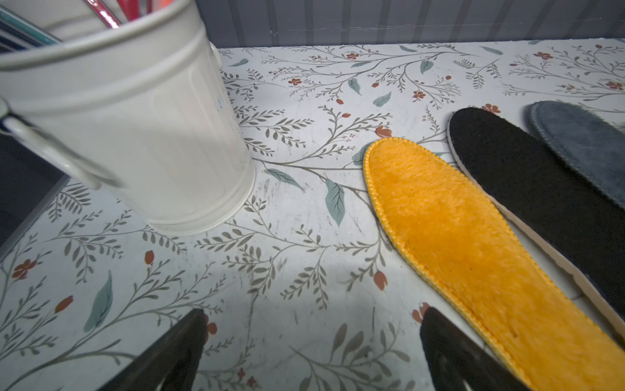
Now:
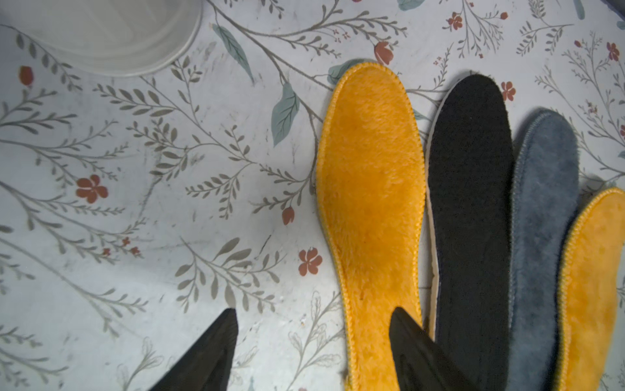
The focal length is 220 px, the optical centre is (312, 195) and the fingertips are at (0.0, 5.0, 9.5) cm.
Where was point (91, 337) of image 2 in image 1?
out of view
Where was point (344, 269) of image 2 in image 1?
[471, 309]
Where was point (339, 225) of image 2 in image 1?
[434, 263]
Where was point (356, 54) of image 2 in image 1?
[365, 141]
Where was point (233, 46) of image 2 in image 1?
[281, 175]
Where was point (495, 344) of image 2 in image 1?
out of view
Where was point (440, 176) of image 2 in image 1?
[491, 183]
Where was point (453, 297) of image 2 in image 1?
[620, 289]
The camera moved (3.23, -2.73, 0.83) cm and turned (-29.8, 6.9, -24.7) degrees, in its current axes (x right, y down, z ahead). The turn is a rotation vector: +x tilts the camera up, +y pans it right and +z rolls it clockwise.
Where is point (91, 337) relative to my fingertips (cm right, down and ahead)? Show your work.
Same point in image 1: out of view, so can't triangulate
Depth ≈ 11.5 cm
Right of the camera ≈ -11.7 cm
Down from the camera ≈ 7.0 cm
Offset = (right, down, depth) - fingertips = (-11.7, 7.0, 11.5) - (0.0, 5.0, 9.5) = (-11.7, 2.0, 2.0) cm
Between the fingers? no
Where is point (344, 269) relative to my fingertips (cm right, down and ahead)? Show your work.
Same point in image 1: (471, 309)
Lens distortion: small
Corrected for the turn = (471, 309) rotated by (29.8, -6.9, 24.7) degrees = (387, 224)
Parallax in y = 224 - 269 = -45 px
Pixels from centre = 224 - 195 = 29 px
Depth = (focal length × move down - pixels from centre × move ahead) / parallax = (220 × (-2.73) - 29 × 0.83) / (-45) = (-600.6 - 24.07) / (-45) = -624.67 / (-45) = 13.9 cm
Right of the camera ≈ 2.0 cm
Down from the camera ≈ 4.4 cm
Offset = (right, down, depth) - fingertips = (2.0, 4.4, 13.9) - (0.0, 5.0, 9.5) = (2.0, -0.6, 4.4) cm
Between the fingers? no
